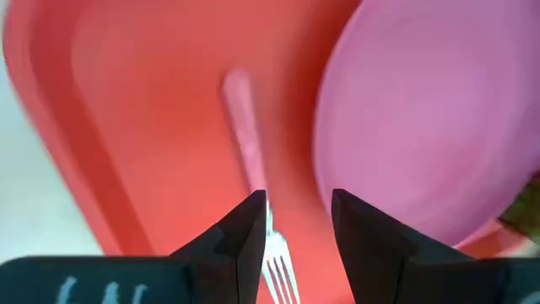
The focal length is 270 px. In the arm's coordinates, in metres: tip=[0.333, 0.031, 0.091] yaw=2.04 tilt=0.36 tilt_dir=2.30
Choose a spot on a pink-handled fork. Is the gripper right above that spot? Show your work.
Pink-handled fork: at (245, 143)
Going straight down, the gripper lands at: (239, 143)
Error right in the image ≈ 0.004 m
Error up in the image ≈ 0.000 m
Image right, in the arm's axes = (cos(yaw), sin(yaw)) = (cos(2.04), sin(2.04)) = (-0.452, 0.892)
Image up, in the arm's axes = (-sin(yaw), cos(yaw)) = (-0.892, -0.452)
Move = error right * image right + error up * image up = 0.004 * (-0.452, 0.892) + 0.000 * (-0.892, -0.452) = (-0.002, 0.004) m
Target = tip + move = (0.333, 0.031) + (-0.002, 0.004) = (0.331, 0.035) m
Distance to move = sqrt((-0.002)^2 + 0.004^2) = 0.004 m
Lined up (within 0.02 m)? 0.004 < 0.02, so yes
